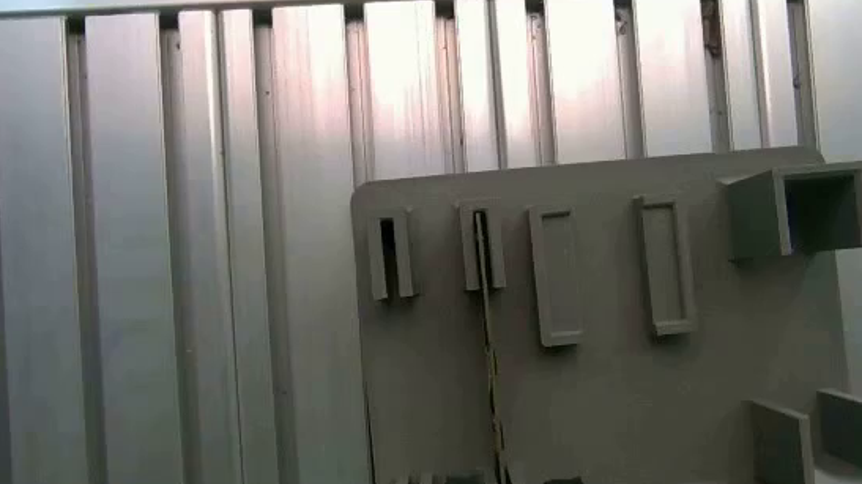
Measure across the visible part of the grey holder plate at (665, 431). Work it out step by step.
True span ≈ 20.6 cm
Edges: (369, 415), (844, 368)
Span in the image = √((844 − 369)² + (415 − 368)²) = 477 px
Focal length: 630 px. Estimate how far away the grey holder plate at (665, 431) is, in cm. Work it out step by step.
Distance from the camera = focal length × true span / span in the image = 630 × 20.6 / 477 = 27.2 cm
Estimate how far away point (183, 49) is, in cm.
26.9
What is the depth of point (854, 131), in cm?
28.1
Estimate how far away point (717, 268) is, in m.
0.269
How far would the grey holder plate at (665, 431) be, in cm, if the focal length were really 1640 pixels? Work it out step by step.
Distance from the camera = focal length × true span / span in the image = 1640 × 20.6 / 477 = 70.8 cm
